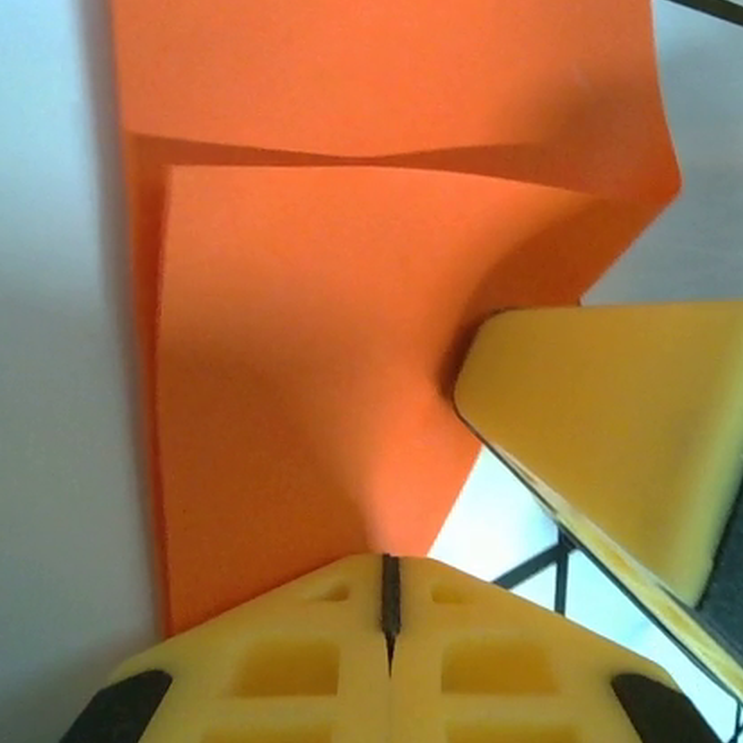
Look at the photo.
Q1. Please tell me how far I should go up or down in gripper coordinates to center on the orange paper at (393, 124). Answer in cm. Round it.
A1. Up by 6 cm.

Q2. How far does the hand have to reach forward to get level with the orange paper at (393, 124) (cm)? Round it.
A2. Approximately 2 cm.

